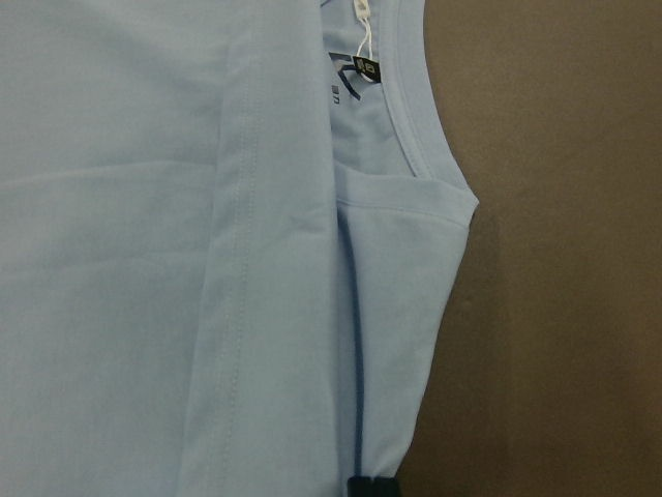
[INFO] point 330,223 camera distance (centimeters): 21.1
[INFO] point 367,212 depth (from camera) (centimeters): 21.5
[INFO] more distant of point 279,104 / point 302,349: point 279,104
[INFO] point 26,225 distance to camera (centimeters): 23.0
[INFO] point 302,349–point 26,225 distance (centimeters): 15.2
